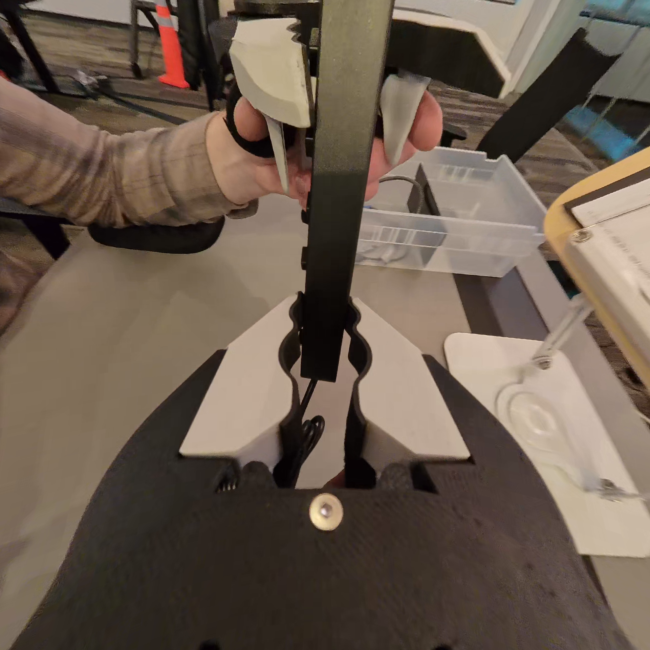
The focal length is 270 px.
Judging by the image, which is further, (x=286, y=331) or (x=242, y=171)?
(x=242, y=171)

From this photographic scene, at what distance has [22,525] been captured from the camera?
0.717ft

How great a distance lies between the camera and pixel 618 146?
9.830ft

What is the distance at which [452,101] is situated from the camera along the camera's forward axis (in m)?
3.425

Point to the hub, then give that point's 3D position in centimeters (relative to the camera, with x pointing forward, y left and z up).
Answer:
(345, 175), at (9.5, -0.7, 5.2)

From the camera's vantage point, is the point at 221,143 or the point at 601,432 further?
the point at 601,432

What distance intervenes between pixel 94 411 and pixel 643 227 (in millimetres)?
497

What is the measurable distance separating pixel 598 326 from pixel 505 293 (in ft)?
5.313

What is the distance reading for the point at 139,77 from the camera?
2.862 m

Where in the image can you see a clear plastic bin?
[492,246]

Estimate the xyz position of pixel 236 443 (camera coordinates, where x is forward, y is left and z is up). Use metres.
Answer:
(0.065, 0.021, -0.028)

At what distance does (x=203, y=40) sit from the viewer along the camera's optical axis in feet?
5.349

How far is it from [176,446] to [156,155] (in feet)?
1.074

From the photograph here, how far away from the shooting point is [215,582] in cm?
4.1

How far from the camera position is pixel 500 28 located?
3582 millimetres

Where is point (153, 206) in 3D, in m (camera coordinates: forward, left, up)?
(0.324, 0.204, 0.141)

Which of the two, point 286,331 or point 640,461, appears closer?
point 286,331

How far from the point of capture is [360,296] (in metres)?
0.394

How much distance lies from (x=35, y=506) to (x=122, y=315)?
0.643 feet

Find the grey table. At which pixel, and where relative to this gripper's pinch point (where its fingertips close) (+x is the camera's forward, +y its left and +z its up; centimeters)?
(141, 352), offset (15.9, 21.1, -4.6)
